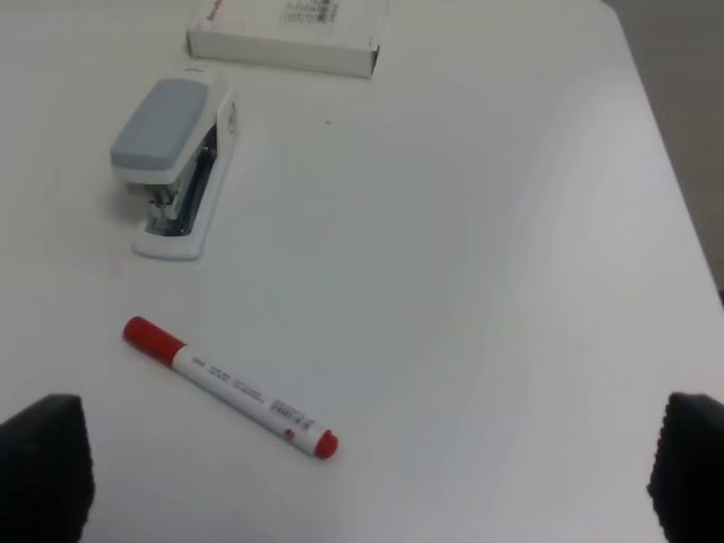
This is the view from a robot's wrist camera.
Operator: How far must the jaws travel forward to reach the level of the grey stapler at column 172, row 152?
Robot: ~30.3 cm
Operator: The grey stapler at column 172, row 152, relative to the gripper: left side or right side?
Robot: left
